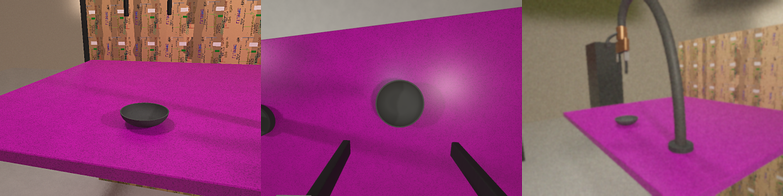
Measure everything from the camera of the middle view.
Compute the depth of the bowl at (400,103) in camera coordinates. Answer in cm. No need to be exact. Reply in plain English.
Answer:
The bowl at (400,103) sits about 38 cm away.
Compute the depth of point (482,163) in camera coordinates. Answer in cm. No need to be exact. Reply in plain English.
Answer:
Point (482,163) sits about 41 cm away.
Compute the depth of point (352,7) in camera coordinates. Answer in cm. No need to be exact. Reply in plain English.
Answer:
Point (352,7) sits about 119 cm away.
